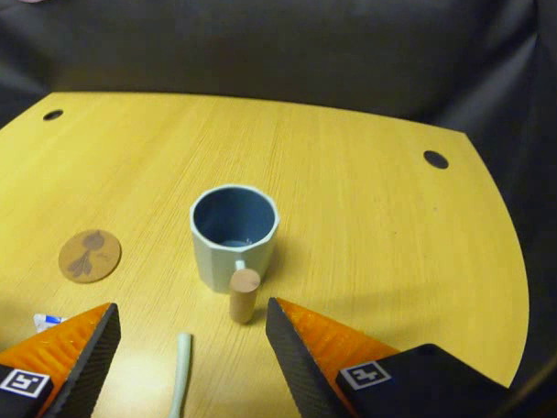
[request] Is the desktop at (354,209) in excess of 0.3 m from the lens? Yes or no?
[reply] yes
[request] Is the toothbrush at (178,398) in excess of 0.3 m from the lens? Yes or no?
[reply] no
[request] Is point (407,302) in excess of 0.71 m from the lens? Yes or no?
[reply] no
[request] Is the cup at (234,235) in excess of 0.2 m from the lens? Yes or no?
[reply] yes
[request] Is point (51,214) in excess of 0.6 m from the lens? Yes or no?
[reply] no
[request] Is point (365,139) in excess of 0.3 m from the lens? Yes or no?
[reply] yes
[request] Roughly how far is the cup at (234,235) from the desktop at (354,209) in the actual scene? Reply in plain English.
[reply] 0.175 m
